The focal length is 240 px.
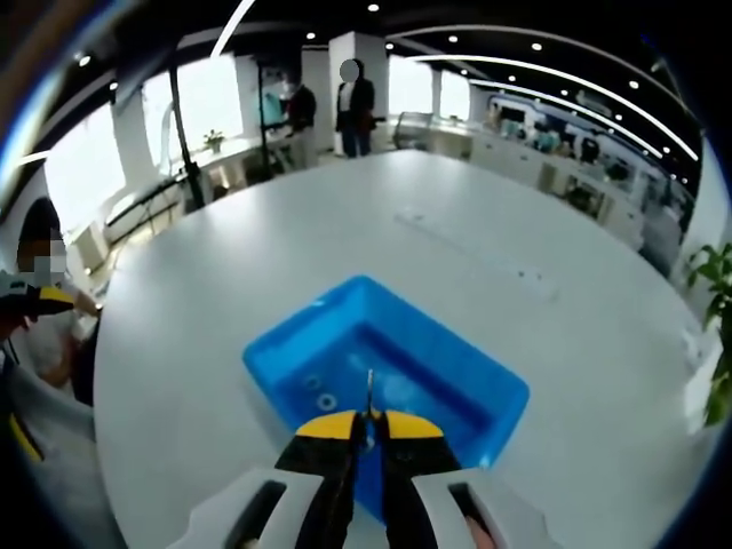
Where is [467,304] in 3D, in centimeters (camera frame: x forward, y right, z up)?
(26.3, 11.2, -1.4)

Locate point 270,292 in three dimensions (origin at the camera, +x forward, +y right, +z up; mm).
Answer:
(280, -120, 0)

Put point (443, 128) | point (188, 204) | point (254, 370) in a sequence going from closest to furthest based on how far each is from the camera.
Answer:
point (254, 370) → point (188, 204) → point (443, 128)

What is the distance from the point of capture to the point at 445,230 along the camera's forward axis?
0.38 m

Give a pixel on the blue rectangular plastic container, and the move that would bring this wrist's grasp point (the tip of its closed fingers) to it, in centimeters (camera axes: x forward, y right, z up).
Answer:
(287, 344), offset (6.1, -7.0, 1.9)

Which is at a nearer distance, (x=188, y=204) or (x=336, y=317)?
(x=336, y=317)

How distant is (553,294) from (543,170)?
6.838 feet

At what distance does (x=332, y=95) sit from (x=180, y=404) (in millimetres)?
4104

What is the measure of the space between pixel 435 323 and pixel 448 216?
312 mm

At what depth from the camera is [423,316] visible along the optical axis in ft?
0.59

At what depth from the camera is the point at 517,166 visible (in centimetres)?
167.3

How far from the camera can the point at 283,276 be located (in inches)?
11.86

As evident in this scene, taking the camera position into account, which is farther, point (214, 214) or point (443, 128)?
point (443, 128)

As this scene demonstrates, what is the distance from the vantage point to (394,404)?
181 millimetres

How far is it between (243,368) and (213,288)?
0.482 feet

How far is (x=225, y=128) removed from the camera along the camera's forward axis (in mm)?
2360

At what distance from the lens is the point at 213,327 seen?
23.9 cm

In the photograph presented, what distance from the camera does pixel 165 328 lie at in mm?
233
